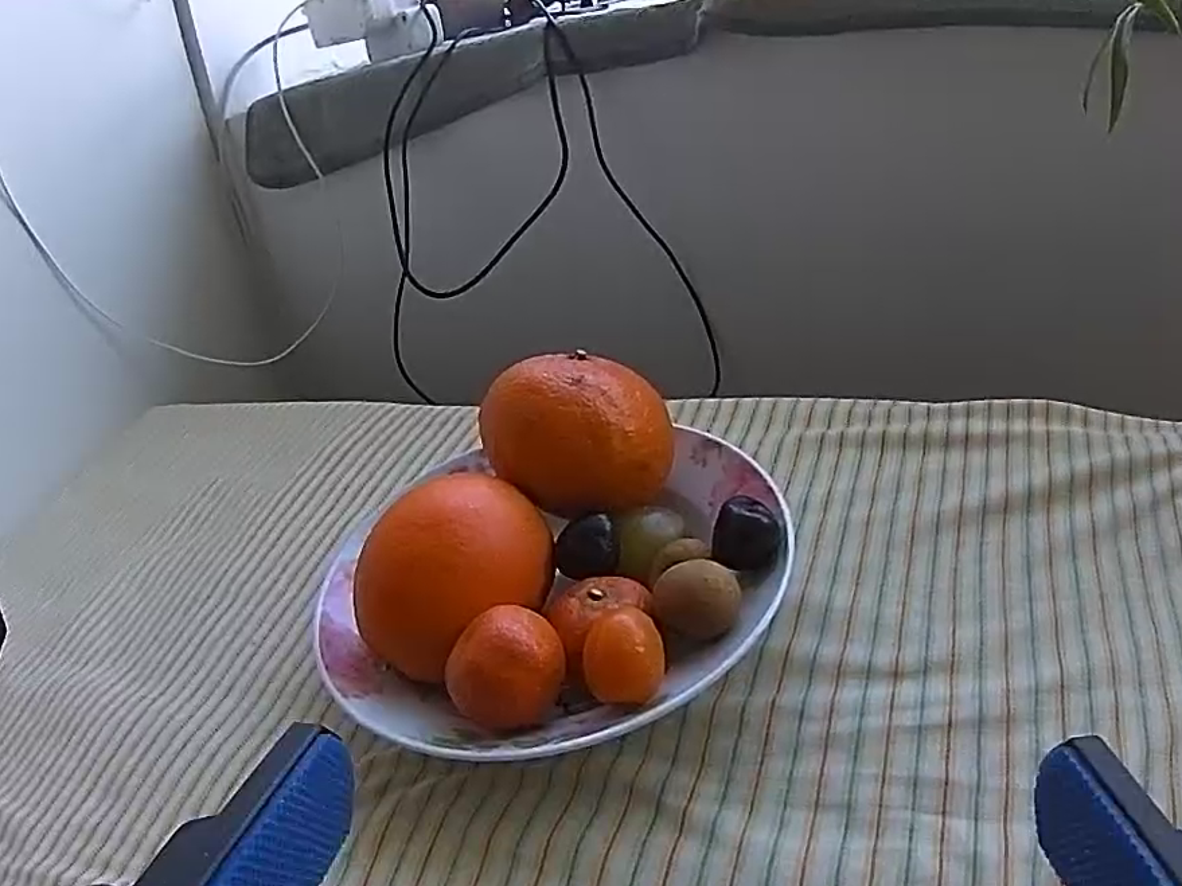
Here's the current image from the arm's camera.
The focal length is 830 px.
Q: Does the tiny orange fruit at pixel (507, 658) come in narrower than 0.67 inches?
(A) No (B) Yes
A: (A) No
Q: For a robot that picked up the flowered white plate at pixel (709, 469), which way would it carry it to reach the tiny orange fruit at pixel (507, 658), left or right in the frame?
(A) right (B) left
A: (B) left
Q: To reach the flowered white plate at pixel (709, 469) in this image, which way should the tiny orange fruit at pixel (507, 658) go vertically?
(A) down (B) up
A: (B) up
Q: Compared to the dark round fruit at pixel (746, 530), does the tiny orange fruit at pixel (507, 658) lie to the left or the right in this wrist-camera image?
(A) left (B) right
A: (A) left
